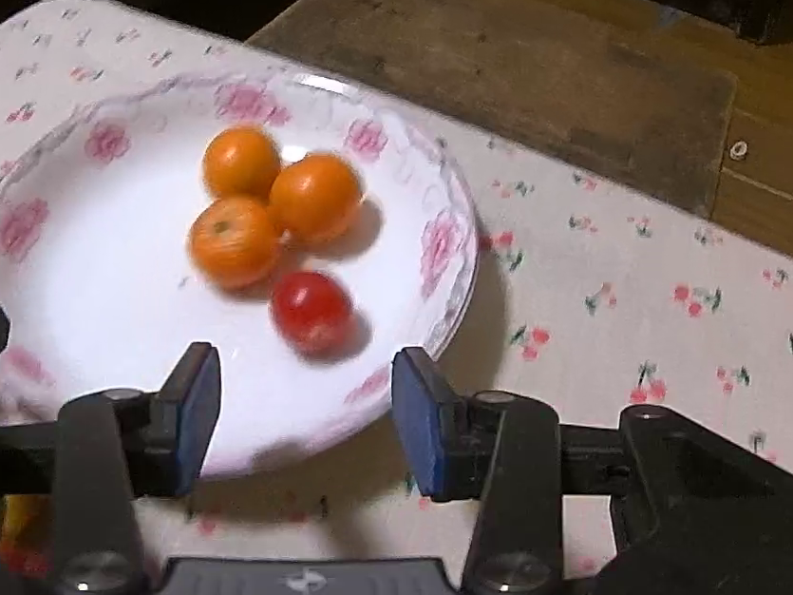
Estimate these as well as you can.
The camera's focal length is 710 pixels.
Question: Someone wants to drag the red tomato at (310, 307) to the white floral plate at (78, 242). Do they drag it right or left in the picture?
Options: right | left
Answer: left

Question: Is the red tomato at (310, 307) narrow enough for the jaws at an opening of 0.054 meters?
Options: No | Yes
Answer: Yes

